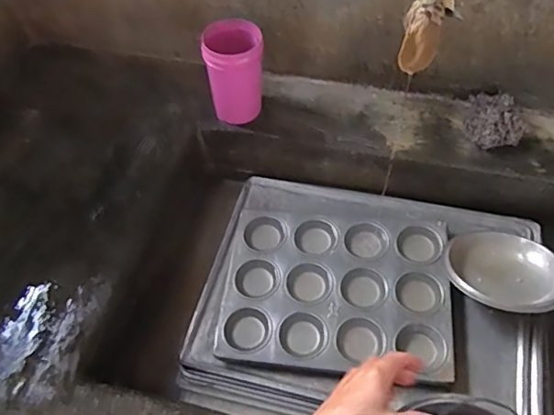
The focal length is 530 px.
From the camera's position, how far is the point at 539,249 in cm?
73.6

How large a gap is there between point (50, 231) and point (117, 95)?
26.4cm

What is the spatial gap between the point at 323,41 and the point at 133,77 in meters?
0.32

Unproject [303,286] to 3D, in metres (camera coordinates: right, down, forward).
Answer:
(0.037, 0.114, 0.762)

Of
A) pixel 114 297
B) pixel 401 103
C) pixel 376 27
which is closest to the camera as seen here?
pixel 114 297

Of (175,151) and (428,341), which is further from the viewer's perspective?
(175,151)

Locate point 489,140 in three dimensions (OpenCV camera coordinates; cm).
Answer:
(31.2, -9.9, 78.1)

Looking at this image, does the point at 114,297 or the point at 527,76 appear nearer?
the point at 114,297

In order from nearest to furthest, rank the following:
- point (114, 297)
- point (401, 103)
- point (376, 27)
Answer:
point (114, 297), point (376, 27), point (401, 103)

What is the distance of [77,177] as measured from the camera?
0.79m

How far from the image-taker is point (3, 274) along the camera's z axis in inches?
27.80

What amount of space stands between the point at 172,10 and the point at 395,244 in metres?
0.51

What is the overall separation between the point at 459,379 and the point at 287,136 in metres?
0.43

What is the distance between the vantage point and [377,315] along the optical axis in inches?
28.16

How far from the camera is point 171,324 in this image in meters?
0.84

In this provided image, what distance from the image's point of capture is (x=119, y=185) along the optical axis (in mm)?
780

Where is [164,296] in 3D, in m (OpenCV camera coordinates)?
(-0.176, 0.138, 0.831)

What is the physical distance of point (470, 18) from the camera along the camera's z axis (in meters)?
0.74

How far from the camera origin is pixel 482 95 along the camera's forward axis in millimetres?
811

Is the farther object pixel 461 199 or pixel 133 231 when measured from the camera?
pixel 461 199

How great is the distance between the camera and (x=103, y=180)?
78.5 centimetres

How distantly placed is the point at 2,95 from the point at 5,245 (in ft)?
0.91

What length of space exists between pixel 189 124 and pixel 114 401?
1.389ft
